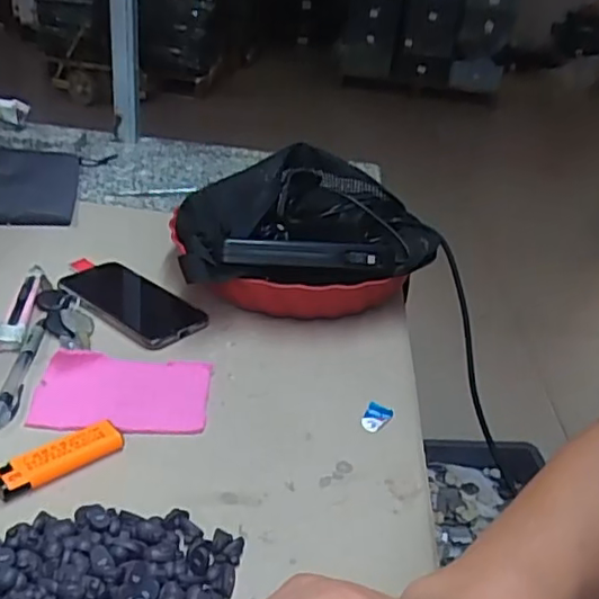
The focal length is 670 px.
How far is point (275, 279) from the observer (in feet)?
1.866

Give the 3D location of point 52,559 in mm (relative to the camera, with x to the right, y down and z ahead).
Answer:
(-130, 137, 345)

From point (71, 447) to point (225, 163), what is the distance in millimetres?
638

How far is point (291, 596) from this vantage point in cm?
21.6

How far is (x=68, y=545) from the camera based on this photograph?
14.06 inches

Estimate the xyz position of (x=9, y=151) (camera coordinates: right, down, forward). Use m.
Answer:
(-0.396, -0.202, 0.916)

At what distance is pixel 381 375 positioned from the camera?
1.787 ft

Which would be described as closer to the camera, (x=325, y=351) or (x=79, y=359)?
(x=79, y=359)

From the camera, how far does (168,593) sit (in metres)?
0.333

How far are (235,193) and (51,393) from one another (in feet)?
1.001

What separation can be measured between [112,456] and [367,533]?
17.1 centimetres

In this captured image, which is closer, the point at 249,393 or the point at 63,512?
the point at 63,512

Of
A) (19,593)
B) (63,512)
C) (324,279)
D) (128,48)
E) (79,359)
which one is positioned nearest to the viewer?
(19,593)

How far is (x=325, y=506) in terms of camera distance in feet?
1.375

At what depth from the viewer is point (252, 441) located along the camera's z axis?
46.1 cm

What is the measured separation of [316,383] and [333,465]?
93mm

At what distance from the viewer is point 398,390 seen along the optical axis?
0.526 metres

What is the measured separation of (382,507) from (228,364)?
17.6cm

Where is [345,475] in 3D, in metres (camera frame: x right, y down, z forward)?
(0.030, 0.118, 0.442)

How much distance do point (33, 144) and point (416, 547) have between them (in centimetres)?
79.1

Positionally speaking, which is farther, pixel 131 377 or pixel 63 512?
pixel 131 377

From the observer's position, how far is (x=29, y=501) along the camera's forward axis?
392 mm

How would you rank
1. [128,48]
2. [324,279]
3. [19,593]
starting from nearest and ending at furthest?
[19,593] → [324,279] → [128,48]
